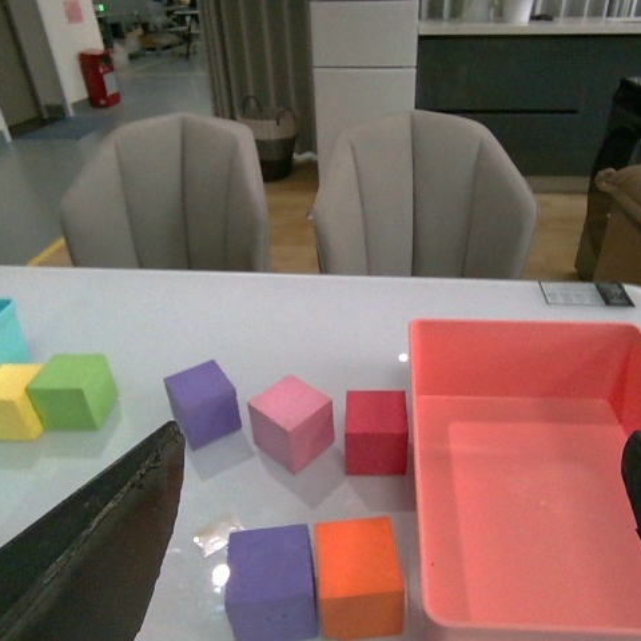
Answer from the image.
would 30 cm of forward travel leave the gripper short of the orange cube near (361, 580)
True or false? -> False
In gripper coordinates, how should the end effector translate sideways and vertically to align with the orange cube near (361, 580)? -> 0.7 cm to the left; 27.3 cm down
